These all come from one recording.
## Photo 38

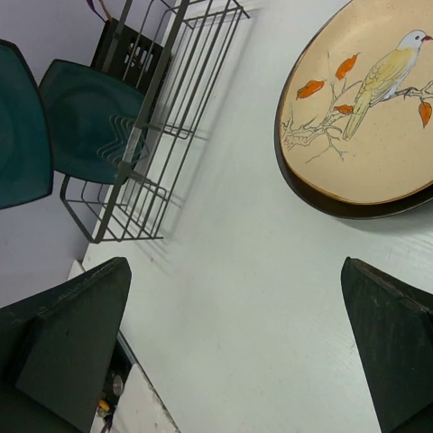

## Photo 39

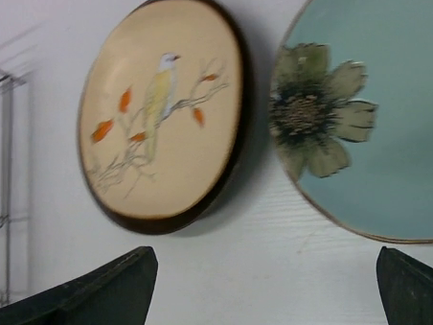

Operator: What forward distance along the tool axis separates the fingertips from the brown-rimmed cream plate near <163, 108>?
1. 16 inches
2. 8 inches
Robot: 2
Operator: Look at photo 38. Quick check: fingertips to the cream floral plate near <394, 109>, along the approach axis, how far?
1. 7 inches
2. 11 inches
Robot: 1
